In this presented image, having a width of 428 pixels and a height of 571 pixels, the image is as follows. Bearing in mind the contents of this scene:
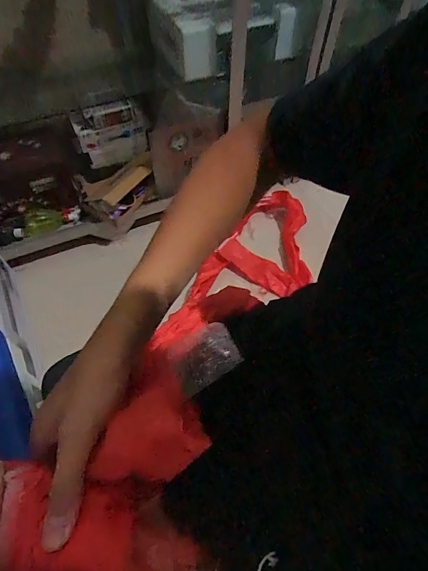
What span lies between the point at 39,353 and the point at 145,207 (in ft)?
2.364

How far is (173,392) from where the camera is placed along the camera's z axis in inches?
10.62

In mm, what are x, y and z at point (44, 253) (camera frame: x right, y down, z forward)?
(-630, -118, 1289)

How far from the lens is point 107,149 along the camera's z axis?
1.390 meters

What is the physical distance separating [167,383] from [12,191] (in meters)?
1.270

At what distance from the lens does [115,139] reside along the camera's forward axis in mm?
1379

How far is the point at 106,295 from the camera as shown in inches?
60.76

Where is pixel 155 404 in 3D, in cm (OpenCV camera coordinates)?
(-4.4, 9.0, 26.4)

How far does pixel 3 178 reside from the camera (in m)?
1.182

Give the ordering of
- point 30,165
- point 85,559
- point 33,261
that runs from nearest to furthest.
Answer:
1. point 85,559
2. point 30,165
3. point 33,261

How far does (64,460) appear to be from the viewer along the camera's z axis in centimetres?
23.0

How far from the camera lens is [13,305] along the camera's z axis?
125.8 centimetres

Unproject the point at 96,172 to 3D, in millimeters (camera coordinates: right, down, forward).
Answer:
(-503, -482, 1487)

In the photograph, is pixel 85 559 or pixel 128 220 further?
pixel 128 220

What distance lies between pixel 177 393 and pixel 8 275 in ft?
3.802

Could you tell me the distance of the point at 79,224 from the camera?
1.288 meters

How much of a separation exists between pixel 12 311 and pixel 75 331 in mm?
290

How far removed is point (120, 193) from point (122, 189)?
2.5 centimetres

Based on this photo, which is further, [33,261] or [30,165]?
[33,261]

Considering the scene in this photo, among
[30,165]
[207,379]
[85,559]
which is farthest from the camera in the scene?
[30,165]

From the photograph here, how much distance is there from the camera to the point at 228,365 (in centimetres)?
28.5

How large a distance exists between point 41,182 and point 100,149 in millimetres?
268

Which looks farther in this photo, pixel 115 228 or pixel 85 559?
pixel 115 228
